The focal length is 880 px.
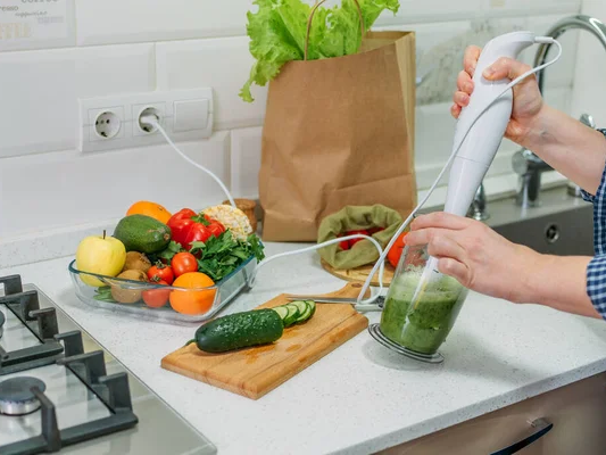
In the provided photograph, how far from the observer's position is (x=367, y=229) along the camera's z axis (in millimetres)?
1529

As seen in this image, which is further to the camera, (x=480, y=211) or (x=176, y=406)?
(x=480, y=211)

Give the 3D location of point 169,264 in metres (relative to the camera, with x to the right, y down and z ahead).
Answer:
(-0.20, 0.05, 1.31)

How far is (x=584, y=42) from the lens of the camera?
2038 millimetres

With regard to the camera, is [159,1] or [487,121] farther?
[159,1]

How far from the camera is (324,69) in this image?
146 cm

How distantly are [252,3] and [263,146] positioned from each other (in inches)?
9.8

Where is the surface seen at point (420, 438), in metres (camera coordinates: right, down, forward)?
(0.14, 0.26, 1.07)

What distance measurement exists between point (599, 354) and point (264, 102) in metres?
0.76

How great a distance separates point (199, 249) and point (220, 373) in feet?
0.91

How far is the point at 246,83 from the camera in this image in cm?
153

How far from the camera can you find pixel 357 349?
3.96ft

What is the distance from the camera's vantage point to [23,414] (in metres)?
0.98

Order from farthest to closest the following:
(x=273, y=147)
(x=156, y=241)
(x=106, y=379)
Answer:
(x=273, y=147)
(x=156, y=241)
(x=106, y=379)

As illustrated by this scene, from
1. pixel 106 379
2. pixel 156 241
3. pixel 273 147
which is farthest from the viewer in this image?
pixel 273 147

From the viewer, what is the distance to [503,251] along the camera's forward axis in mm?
1016

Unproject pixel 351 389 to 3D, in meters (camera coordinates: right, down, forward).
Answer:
(0.06, 0.20, 1.09)

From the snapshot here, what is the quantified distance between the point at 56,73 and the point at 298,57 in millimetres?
398

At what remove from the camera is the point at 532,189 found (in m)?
1.86

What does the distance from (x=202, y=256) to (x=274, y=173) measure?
309mm

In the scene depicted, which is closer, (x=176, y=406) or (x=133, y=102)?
(x=176, y=406)

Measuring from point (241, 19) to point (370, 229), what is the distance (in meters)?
0.44

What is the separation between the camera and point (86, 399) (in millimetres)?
1019
